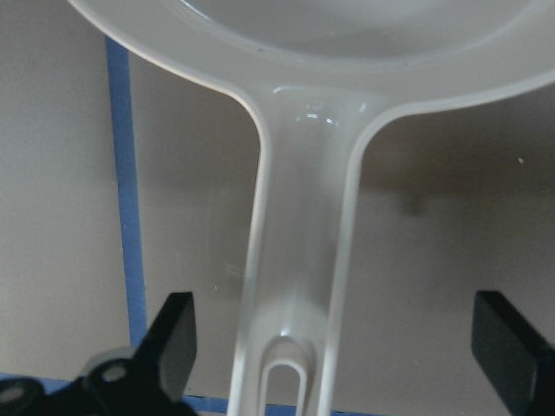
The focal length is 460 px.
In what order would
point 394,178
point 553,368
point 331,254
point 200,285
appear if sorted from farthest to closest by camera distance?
point 200,285, point 394,178, point 331,254, point 553,368

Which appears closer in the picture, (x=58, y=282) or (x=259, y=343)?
(x=259, y=343)

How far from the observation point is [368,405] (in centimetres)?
22.5

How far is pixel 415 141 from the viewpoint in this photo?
0.194 meters

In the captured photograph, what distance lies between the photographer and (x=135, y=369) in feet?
0.322

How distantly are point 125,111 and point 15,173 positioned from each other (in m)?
0.064

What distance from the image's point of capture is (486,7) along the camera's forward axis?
0.164 m

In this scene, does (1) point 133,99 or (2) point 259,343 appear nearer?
(2) point 259,343

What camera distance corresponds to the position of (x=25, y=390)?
3.75 inches

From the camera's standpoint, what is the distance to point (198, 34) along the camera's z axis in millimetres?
170

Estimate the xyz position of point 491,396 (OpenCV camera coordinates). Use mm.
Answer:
(102, 90, 217)

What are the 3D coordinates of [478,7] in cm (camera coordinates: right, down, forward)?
(7.4, -7.5, 16.5)

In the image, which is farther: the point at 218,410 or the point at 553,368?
the point at 218,410

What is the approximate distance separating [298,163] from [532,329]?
3.26 inches

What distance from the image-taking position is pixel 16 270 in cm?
23.3

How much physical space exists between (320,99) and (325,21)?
1.66 inches

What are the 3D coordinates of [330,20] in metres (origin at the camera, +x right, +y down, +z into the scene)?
(0.020, -0.073, 0.175)

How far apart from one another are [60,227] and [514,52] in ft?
0.685

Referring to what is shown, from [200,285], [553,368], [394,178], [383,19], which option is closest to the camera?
[553,368]

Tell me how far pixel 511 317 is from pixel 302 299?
2.53 inches

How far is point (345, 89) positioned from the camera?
154 millimetres

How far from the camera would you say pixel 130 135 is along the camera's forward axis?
0.209 meters

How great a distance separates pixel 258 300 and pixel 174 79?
105 mm
